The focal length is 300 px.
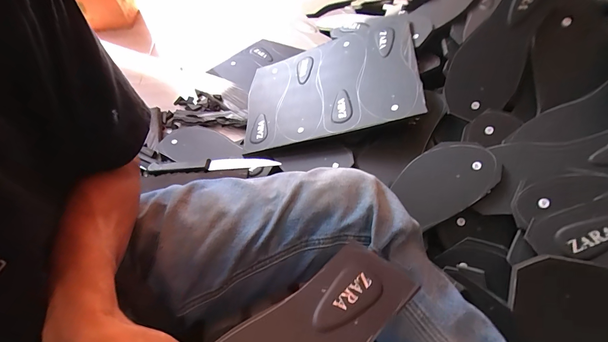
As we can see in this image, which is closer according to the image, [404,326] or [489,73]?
[404,326]

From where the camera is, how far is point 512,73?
1.452ft

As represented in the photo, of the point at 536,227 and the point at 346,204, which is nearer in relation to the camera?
the point at 346,204

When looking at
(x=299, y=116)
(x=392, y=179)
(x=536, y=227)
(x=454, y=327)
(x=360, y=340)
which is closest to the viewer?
(x=360, y=340)

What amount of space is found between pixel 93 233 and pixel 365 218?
25.9 cm

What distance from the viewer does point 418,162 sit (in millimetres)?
461

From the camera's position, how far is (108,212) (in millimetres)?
288

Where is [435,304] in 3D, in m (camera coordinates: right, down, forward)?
(0.142, 0.144, 0.325)

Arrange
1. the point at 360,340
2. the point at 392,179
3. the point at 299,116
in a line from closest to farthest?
1. the point at 360,340
2. the point at 392,179
3. the point at 299,116

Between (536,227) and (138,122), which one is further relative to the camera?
(536,227)

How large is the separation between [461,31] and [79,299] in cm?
67.4

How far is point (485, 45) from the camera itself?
463 millimetres

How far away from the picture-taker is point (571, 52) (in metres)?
0.470

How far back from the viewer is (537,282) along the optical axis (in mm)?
341

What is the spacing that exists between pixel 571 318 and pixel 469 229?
0.141 metres

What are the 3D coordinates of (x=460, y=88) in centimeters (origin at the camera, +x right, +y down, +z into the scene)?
(24.5, -13.0, 47.2)

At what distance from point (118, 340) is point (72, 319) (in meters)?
0.040

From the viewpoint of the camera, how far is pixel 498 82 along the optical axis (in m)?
0.452

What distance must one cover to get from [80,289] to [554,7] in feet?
2.130

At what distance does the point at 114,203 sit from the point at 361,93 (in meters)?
0.420

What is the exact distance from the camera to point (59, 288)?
0.223 metres

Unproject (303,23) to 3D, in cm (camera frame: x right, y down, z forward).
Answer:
(-0.1, -45.7, 93.3)

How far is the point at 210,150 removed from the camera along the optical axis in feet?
2.048
